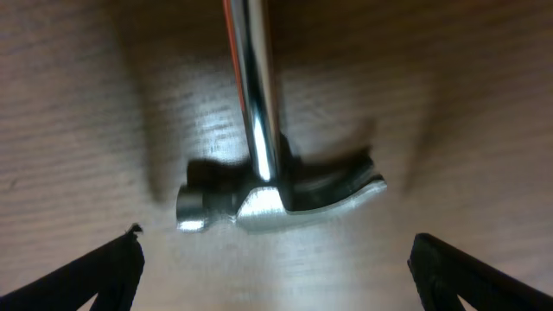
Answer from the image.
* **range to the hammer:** 3.3 inches
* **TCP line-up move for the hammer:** left: 0.0 inches / up: 1.0 inches
